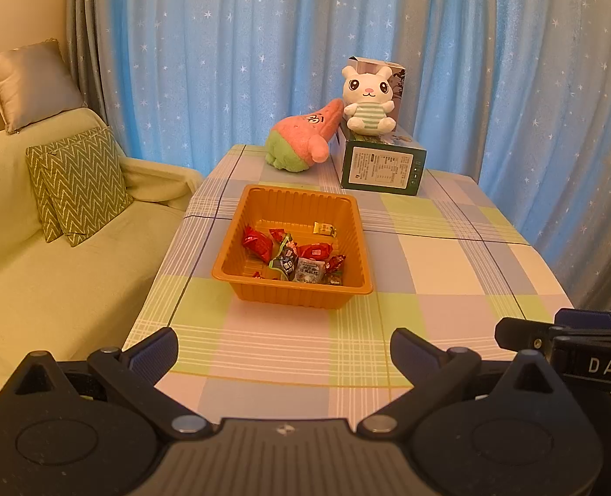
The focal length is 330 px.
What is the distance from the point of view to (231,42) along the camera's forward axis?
990 millimetres

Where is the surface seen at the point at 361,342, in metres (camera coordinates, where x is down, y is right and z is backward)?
(0.130, 0.077, -0.431)

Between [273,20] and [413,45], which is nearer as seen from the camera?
[413,45]

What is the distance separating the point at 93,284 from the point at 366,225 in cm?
83.5

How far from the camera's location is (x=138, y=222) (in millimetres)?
1163

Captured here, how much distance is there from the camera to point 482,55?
76.9 centimetres

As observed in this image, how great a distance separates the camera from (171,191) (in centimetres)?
124.9

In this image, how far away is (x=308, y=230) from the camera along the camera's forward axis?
2.070ft

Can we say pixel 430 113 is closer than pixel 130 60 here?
Yes

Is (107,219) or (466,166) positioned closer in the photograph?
(466,166)

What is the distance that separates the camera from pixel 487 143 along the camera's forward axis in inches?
37.73

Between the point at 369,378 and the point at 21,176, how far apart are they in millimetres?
1280

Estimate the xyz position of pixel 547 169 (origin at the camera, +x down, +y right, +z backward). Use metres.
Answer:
(-0.281, 0.876, -0.909)

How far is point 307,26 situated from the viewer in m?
0.926

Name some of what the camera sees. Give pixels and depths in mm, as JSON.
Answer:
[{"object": "curtain", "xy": [206, 63], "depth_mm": 1066}, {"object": "orange tray", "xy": [363, 255], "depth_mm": 485}, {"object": "rabbit", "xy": [368, 102], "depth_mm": 715}, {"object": "snacks", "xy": [293, 259], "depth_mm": 513}]

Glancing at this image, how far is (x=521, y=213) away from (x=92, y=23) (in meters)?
1.957

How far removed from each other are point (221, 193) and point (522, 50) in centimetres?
103.9

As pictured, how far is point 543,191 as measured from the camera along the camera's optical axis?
96.5cm
